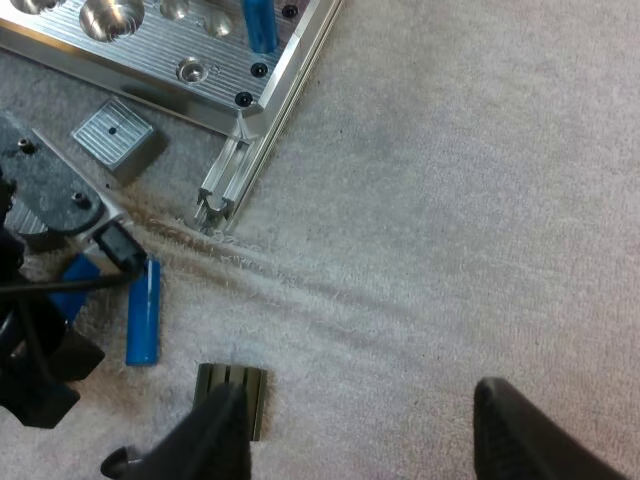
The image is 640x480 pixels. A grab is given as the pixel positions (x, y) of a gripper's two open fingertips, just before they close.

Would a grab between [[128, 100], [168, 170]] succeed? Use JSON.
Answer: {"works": false, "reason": "blocked"}

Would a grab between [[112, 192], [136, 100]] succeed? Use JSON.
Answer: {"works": false, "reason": "blocked"}

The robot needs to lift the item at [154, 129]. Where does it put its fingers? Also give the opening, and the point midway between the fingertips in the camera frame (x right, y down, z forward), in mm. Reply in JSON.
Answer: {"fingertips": [[73, 123], [161, 185]], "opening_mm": 78, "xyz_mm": [-142, -65, 411]}

